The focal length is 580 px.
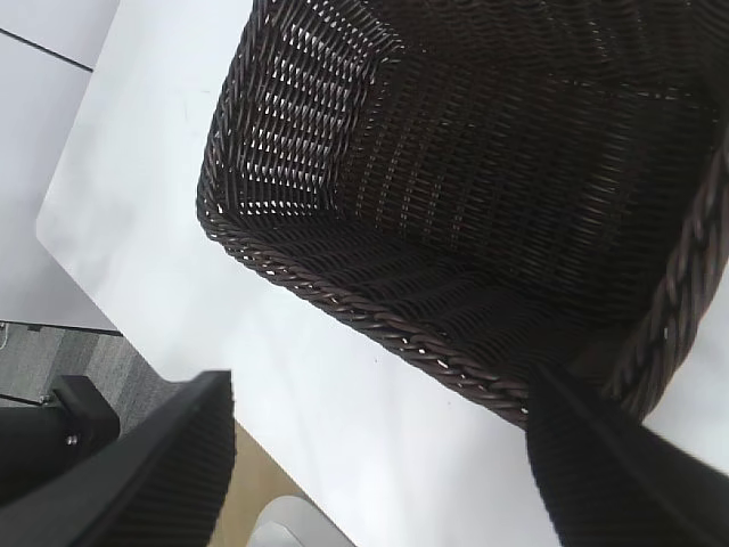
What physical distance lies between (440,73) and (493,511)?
0.895ft

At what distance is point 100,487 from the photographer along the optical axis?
0.253 feet

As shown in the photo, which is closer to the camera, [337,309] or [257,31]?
[337,309]

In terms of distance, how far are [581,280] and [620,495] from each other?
0.24 metres

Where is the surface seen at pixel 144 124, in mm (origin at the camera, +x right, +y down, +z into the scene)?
(-251, -153, 659)

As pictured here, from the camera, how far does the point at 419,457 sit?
1.147 ft

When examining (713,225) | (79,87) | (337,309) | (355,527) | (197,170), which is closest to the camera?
(713,225)

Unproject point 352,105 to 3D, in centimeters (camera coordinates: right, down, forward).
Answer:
(-1.2, -11.4, 42.7)

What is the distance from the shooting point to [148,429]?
9.3 cm

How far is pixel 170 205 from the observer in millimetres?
586

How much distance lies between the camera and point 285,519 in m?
0.41

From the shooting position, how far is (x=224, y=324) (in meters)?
0.49

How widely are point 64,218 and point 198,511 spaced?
2.396 feet

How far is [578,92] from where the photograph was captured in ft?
1.10

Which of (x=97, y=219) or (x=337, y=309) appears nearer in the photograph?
(x=337, y=309)

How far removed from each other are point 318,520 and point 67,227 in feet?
1.70

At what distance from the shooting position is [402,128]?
1.322ft
